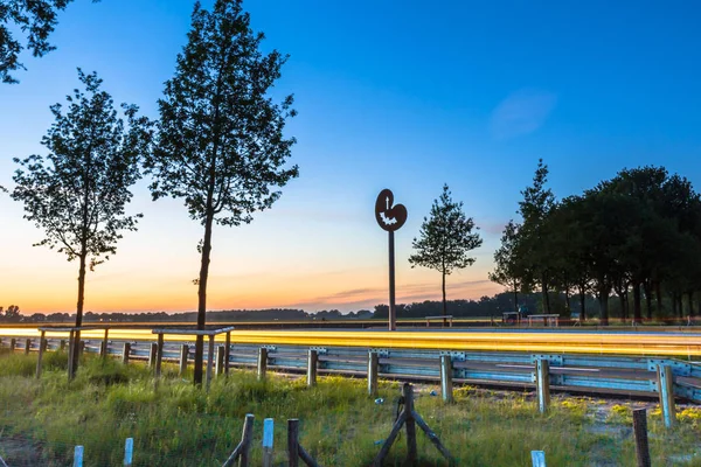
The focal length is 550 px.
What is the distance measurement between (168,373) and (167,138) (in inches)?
294

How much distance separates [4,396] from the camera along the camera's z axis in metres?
13.1

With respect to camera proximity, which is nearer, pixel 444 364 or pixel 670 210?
pixel 444 364

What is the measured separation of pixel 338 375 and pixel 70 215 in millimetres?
11313

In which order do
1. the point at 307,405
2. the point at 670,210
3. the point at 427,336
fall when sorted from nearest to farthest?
1. the point at 307,405
2. the point at 427,336
3. the point at 670,210

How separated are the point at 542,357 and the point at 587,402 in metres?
1.78

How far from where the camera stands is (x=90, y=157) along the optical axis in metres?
19.5

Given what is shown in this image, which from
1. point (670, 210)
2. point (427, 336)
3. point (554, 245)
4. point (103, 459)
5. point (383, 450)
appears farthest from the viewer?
point (670, 210)

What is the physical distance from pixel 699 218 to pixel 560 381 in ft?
178

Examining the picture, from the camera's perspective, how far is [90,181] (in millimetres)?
19500

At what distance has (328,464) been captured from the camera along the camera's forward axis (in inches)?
303

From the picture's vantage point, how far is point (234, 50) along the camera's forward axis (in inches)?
600

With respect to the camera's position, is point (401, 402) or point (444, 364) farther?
point (444, 364)

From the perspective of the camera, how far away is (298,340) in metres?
28.1

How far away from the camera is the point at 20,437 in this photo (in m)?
9.73

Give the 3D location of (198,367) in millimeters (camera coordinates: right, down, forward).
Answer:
(-3860, 3387, 13938)

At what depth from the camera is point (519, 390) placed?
12.9m

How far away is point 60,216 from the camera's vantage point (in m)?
19.5

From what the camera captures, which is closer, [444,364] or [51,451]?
[51,451]

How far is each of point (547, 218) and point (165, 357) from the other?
115 ft

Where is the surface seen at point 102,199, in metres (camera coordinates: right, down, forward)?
(-8.92, -1.24, 19.78)

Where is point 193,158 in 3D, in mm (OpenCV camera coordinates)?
(-4331, -2077, 15172)

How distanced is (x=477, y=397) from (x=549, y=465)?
4584mm
